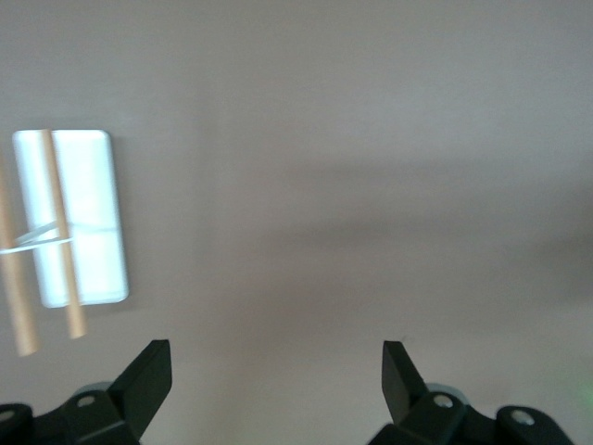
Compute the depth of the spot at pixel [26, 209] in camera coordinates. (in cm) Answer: I'd estimate 47.6 cm.
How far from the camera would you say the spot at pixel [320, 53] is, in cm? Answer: Around 51.2 cm.
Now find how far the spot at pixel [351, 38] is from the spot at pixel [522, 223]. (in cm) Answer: About 43.9 cm, straight-line.
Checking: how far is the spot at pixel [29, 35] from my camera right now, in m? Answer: The spot at pixel [29, 35] sits about 0.439 m away.
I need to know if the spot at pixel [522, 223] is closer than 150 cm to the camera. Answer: yes
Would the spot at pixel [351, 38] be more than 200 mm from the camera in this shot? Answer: yes
